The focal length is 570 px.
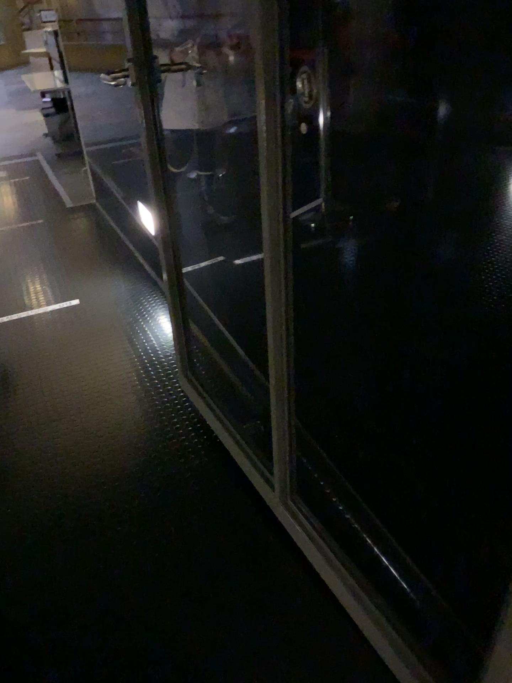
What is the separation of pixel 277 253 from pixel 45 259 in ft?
9.26

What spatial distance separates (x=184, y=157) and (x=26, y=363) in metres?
1.46

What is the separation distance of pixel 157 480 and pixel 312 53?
1302 mm

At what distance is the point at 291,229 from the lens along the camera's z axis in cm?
105

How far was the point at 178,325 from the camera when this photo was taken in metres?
1.94

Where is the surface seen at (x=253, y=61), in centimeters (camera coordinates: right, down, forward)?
(0, -46, 96)

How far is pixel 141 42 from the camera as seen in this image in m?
1.44

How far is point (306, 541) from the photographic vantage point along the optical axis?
1.42 m

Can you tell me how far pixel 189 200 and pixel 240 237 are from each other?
0.28 meters

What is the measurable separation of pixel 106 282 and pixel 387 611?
240 centimetres

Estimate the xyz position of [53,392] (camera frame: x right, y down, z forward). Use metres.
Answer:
(-0.79, 0.23, 2.23)

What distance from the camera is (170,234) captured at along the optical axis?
5.36ft

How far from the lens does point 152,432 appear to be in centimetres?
196

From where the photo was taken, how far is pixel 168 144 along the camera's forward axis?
4.62 feet

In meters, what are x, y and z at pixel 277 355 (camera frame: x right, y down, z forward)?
(0.05, 0.05, 1.24)

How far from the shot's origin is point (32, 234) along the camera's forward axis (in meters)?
3.95

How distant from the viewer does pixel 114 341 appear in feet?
8.39
